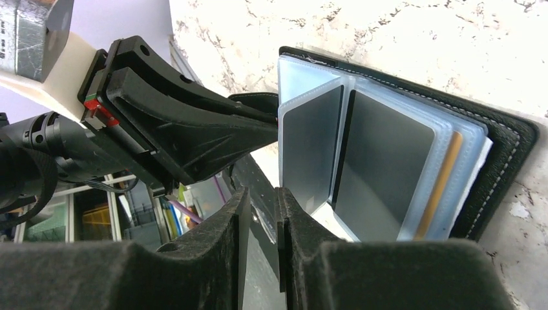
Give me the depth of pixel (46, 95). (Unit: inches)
5.4 in
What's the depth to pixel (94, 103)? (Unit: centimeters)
15.1 cm
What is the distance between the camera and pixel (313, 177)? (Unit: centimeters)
17.7 cm
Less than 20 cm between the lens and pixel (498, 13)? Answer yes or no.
yes
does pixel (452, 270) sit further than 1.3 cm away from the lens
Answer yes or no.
yes
